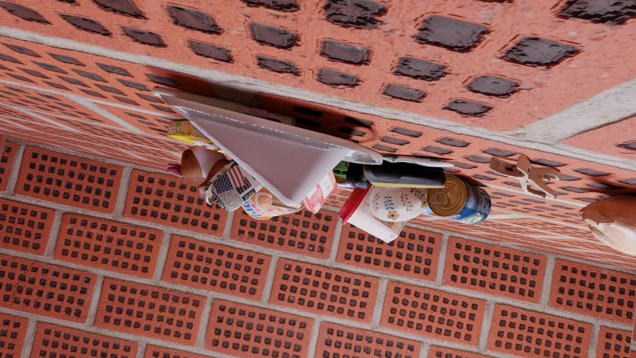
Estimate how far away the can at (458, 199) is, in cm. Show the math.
Endpoints: (428, 190), (490, 209)
Real span ≈ 12.0 cm
Span in pixels = √((490 - 428)² + (209 - 190)²) = 65 px
Focal length ≈ 460 px
Depth = focal length · real span / span in pixels = 460 · 12.0 / 65 = 84.9 cm
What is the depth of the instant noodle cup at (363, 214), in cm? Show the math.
Endpoints: (347, 198), (400, 233)
Real span ≈ 13.1 cm
Span in pixels = √((400 - 347)² + (233 - 198)²) = 64 px
Depth = focal length · real span / span in pixels = 460 · 13.1 / 64 = 94.2 cm
